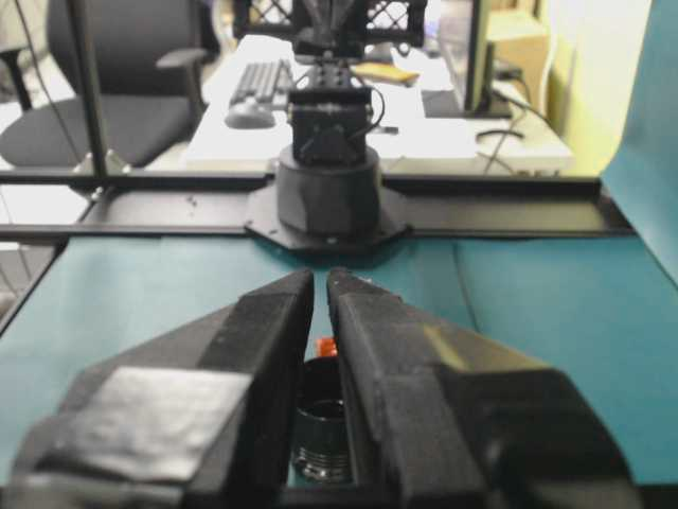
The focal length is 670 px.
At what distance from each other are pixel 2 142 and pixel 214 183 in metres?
1.17

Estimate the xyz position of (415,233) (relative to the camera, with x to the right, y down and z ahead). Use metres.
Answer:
(0.081, -0.067, 0.855)

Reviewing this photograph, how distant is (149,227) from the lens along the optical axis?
2.804 feet

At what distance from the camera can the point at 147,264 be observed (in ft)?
2.53

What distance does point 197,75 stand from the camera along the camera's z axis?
1927 millimetres

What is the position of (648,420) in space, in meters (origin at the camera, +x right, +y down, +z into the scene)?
(0.247, 0.112, 0.547)

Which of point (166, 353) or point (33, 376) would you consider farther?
point (33, 376)

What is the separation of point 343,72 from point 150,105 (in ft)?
5.06

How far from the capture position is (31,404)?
0.55 metres

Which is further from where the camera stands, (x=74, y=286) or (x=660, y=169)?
(x=660, y=169)

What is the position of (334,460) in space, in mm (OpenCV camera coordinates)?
(-11, 109, 412)

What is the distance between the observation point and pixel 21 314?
67.4cm

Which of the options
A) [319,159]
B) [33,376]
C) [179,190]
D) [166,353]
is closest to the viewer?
[166,353]

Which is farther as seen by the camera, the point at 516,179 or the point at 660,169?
the point at 516,179

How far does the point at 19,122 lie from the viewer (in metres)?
1.99

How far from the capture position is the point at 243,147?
47.12 inches

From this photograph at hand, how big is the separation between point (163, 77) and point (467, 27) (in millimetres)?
1300

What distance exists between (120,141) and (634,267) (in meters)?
1.43

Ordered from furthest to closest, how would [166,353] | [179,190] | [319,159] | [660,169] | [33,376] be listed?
[179,190], [660,169], [319,159], [33,376], [166,353]

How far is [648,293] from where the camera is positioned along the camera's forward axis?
0.74 metres

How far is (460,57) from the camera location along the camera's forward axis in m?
1.12

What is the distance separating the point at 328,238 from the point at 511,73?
40.47 inches

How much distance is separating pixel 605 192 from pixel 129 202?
69.9 cm
